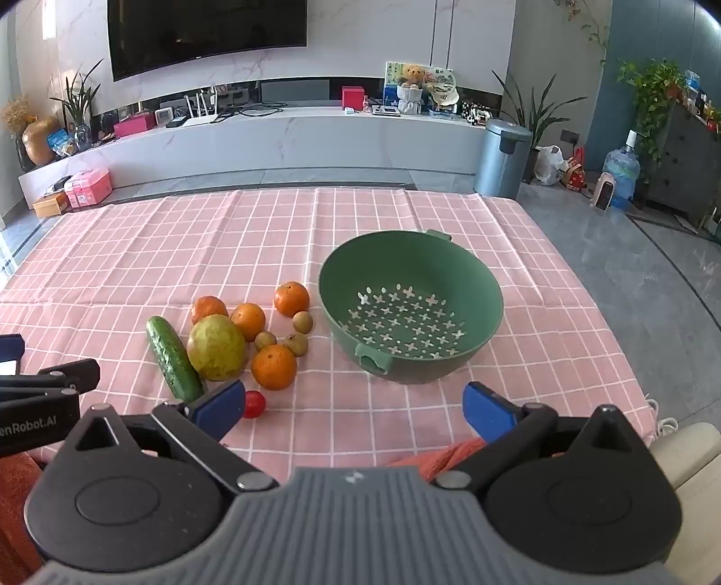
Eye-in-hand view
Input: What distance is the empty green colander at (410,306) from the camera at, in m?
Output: 0.436 m
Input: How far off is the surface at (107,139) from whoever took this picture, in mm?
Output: 1561 mm
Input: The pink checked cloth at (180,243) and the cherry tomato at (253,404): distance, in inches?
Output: 14.2 in
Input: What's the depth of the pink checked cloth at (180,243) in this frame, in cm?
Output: 52.5 cm
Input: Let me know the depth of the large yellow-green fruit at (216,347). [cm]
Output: 31.0 cm
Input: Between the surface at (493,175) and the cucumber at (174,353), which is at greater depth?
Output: the surface at (493,175)
